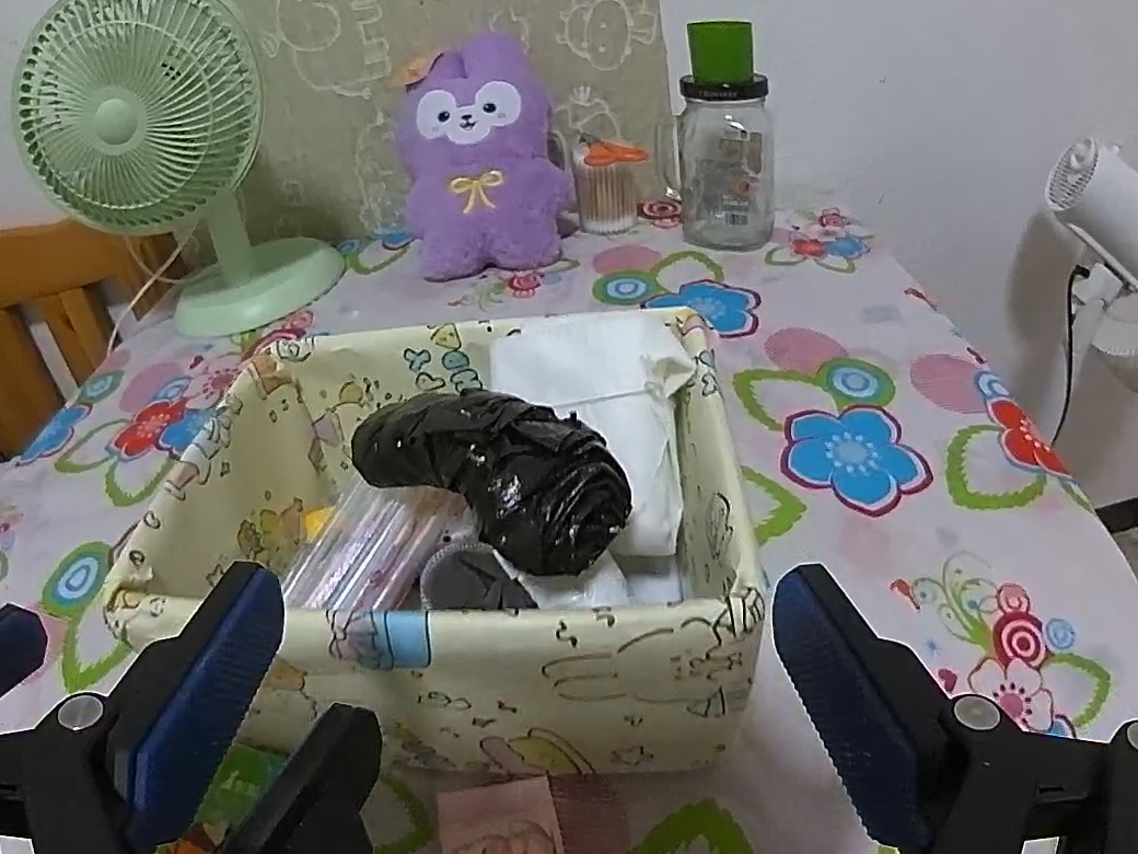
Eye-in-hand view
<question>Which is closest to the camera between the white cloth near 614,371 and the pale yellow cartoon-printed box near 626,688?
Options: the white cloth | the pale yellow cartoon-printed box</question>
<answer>the pale yellow cartoon-printed box</answer>
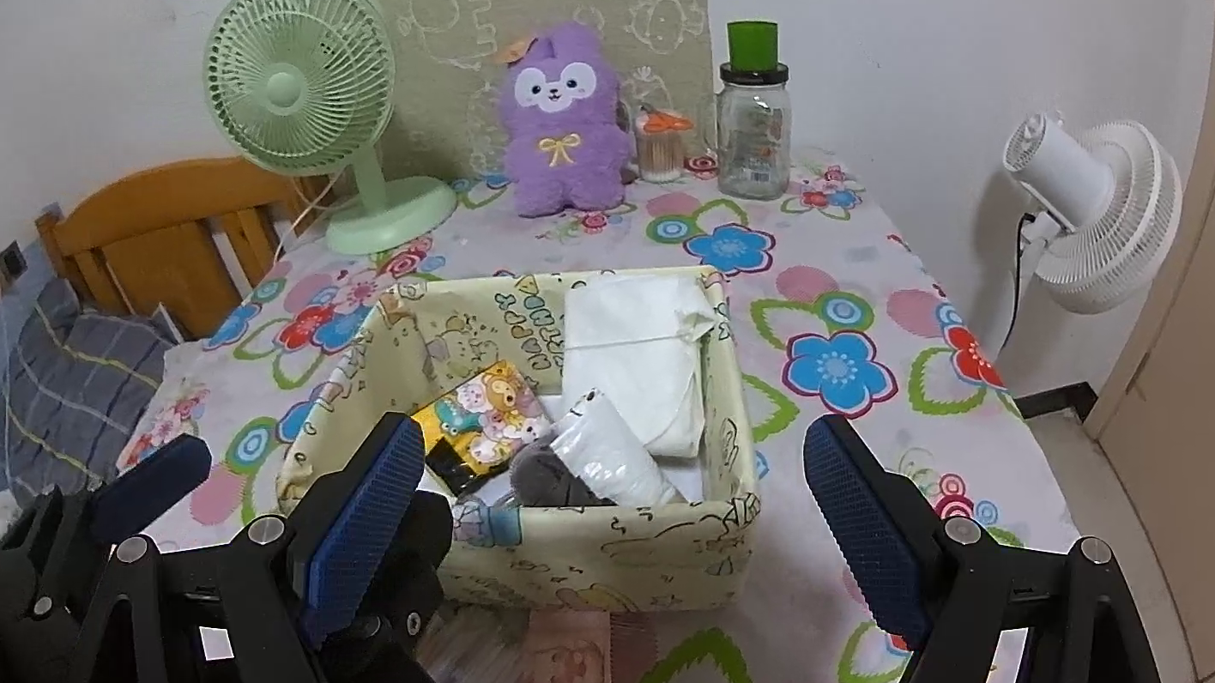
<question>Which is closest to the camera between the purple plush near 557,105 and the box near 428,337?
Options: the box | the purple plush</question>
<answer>the box</answer>
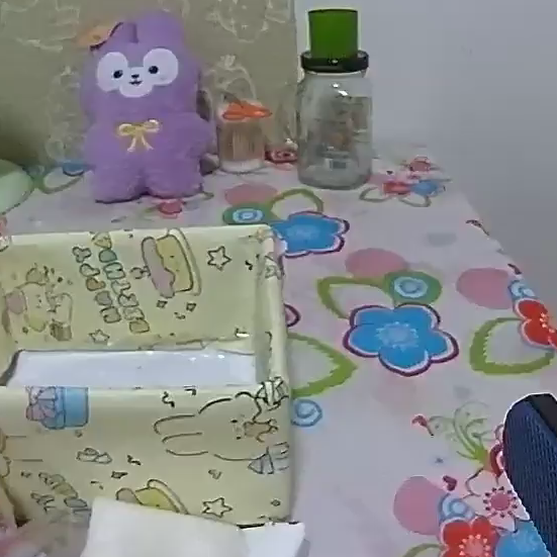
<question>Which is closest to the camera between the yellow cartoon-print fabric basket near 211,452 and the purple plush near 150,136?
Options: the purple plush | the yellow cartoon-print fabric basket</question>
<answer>the yellow cartoon-print fabric basket</answer>
